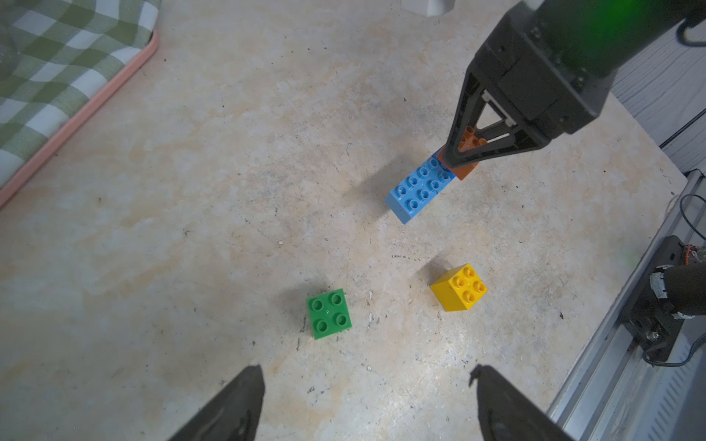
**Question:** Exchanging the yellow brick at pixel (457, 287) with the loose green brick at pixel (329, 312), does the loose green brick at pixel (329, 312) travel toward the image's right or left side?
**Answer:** right

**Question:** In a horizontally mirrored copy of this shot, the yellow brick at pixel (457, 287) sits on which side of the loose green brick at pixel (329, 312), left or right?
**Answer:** left

